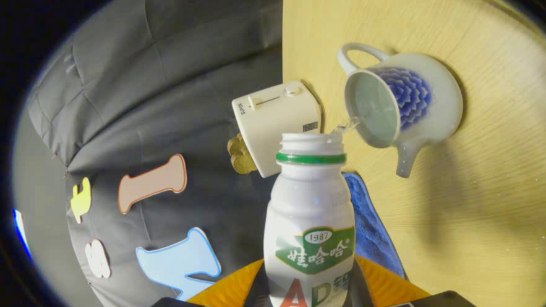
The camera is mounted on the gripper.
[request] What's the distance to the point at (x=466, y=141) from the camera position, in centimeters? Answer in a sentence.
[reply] The image puts the point at (x=466, y=141) at a depth of 12.0 centimetres.
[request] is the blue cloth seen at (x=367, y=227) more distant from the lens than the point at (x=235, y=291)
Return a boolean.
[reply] true
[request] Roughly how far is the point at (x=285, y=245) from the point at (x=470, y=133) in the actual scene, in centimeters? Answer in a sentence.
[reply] Between the point at (x=285, y=245) and the point at (x=470, y=133), the distance is 19.0 centimetres.
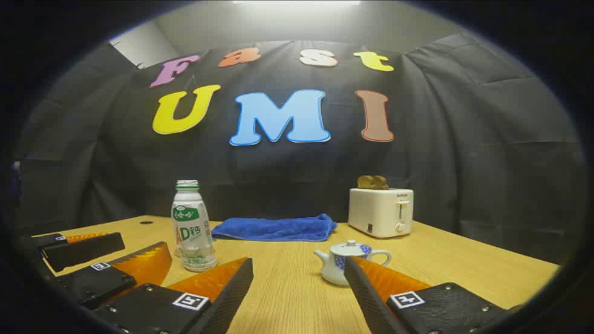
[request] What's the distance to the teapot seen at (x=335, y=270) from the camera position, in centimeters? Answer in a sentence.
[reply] The image puts the teapot seen at (x=335, y=270) at a depth of 22.0 centimetres.
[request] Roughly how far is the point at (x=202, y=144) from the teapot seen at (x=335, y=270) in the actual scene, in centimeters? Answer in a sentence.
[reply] Between the point at (x=202, y=144) and the teapot seen at (x=335, y=270), the distance is 64.4 centimetres.
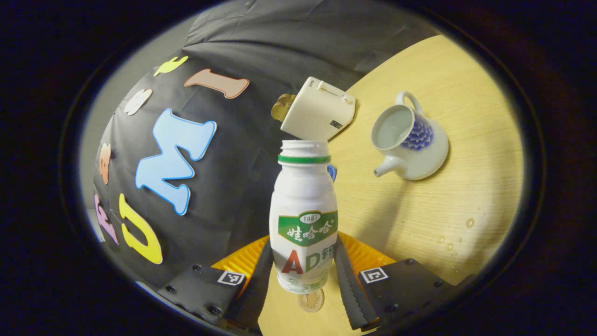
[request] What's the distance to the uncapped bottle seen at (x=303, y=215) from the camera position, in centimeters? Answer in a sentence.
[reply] The image puts the uncapped bottle seen at (x=303, y=215) at a depth of 8.8 centimetres.
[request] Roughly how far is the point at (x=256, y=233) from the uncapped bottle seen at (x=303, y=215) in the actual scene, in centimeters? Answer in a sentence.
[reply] Between the point at (x=256, y=233) and the uncapped bottle seen at (x=303, y=215), the distance is 48.9 centimetres.
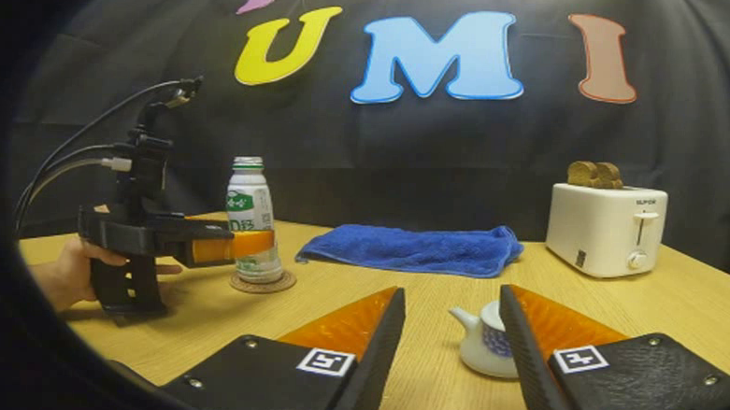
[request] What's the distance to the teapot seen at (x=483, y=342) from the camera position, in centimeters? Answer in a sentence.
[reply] The image puts the teapot seen at (x=483, y=342) at a depth of 16.1 centimetres.
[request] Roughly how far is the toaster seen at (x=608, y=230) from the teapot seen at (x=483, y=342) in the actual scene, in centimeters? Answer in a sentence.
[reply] Between the toaster seen at (x=608, y=230) and the teapot seen at (x=483, y=342), the distance is 27.6 centimetres.
